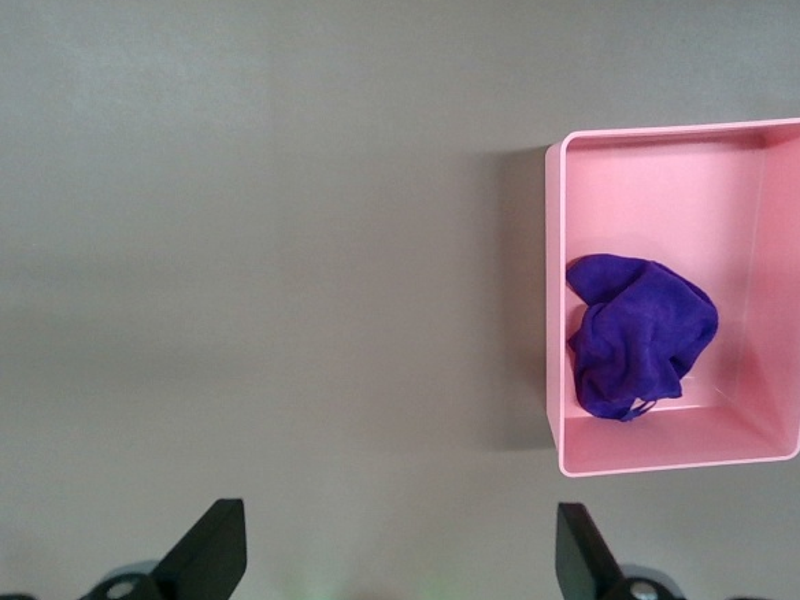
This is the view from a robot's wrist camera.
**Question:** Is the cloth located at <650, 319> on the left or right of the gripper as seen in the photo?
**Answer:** right

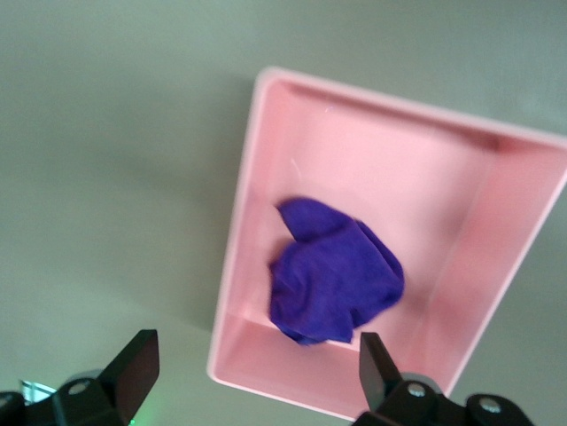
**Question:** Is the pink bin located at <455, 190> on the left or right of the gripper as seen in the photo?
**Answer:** right

